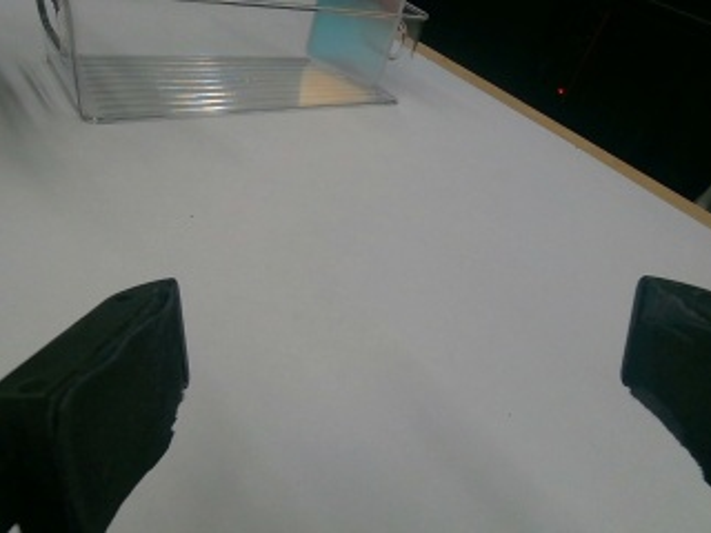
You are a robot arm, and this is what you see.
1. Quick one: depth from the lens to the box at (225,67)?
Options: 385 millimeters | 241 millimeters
385 millimeters
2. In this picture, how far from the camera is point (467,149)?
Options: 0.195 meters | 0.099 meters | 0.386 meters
0.386 meters
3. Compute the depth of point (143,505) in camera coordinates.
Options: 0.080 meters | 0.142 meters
0.142 meters
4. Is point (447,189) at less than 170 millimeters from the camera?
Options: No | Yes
No
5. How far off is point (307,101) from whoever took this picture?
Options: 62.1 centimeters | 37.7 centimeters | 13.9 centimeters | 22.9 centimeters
37.7 centimeters
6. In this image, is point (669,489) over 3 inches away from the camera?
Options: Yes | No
Yes
